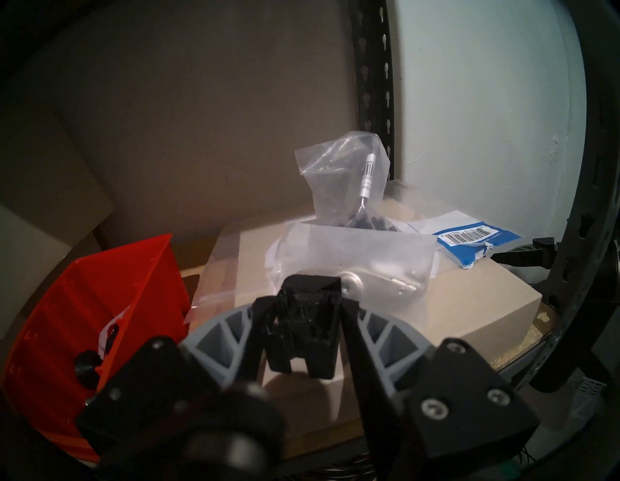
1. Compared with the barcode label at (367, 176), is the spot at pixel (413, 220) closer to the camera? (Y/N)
N
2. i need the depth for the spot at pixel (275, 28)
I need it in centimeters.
27 cm
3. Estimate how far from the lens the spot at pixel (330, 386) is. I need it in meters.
0.10 m
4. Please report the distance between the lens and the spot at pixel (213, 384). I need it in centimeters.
7 cm
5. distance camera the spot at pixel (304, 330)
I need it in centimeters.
10 cm
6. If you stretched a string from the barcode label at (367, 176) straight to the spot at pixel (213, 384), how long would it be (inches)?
5 in
